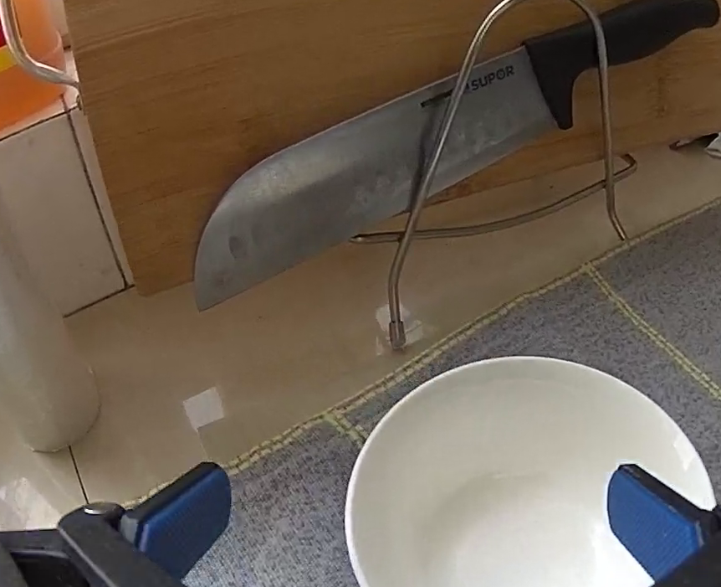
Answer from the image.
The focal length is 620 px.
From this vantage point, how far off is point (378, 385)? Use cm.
26.9

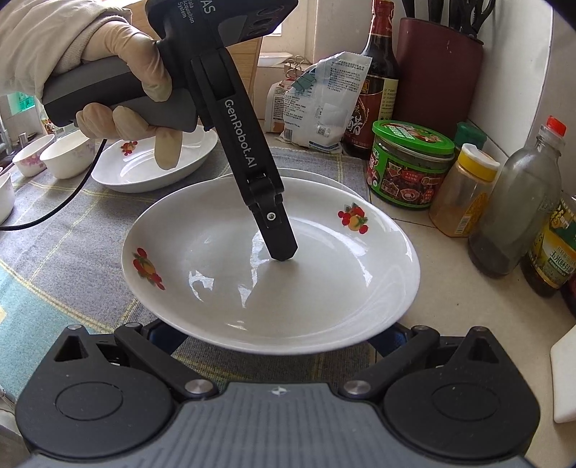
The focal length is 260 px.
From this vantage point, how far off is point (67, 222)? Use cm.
25.7

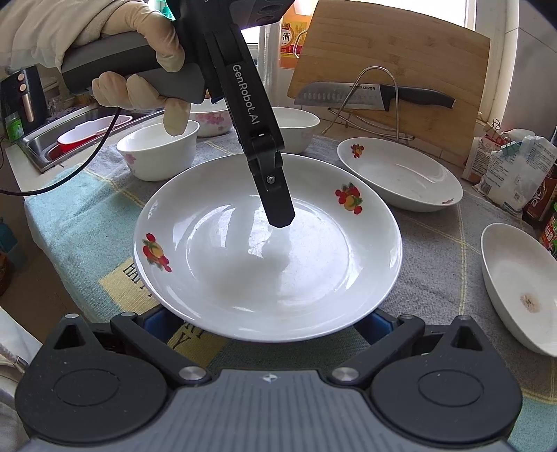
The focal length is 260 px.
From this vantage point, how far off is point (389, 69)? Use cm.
34.5

